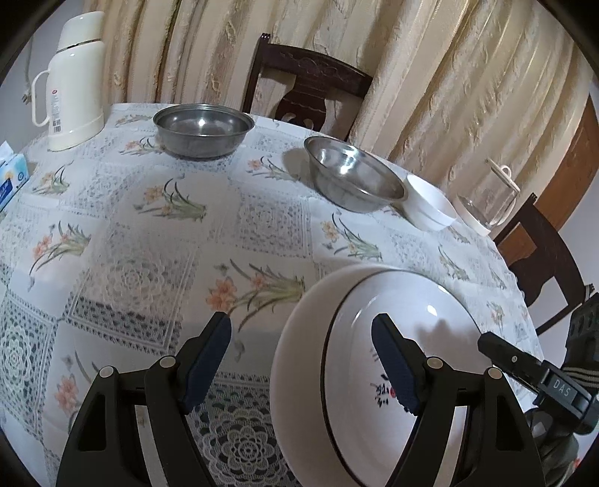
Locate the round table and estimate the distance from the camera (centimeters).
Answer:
(169, 244), 17.6 centimeters

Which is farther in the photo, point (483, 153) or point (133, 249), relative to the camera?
point (483, 153)

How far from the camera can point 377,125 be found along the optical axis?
0.583 m

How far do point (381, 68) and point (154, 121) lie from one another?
23.26 inches

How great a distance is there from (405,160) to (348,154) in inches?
19.60

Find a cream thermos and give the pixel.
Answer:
[75,82]

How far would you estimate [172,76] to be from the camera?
47.1cm

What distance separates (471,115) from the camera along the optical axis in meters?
0.557

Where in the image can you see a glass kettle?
(487, 202)

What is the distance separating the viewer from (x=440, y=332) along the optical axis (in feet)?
0.560

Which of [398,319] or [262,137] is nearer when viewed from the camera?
[398,319]

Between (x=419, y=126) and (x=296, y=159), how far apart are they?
0.554 metres

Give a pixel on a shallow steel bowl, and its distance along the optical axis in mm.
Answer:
[202,127], 292 mm

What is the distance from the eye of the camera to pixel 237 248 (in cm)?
20.0

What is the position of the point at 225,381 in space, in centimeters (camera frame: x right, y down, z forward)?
(-4.8, 8.2, 12.6)

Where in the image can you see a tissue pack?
[11, 176]

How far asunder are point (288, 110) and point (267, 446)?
30.82 inches

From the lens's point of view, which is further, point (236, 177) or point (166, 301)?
point (236, 177)

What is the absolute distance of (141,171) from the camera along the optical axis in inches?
8.72

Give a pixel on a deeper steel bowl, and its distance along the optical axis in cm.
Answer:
(352, 172), 34.6 cm

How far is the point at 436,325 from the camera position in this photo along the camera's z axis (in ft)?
0.569

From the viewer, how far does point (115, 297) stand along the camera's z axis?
0.128m

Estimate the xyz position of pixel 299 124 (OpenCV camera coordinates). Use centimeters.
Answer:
(-0.3, -41.8, 66.9)
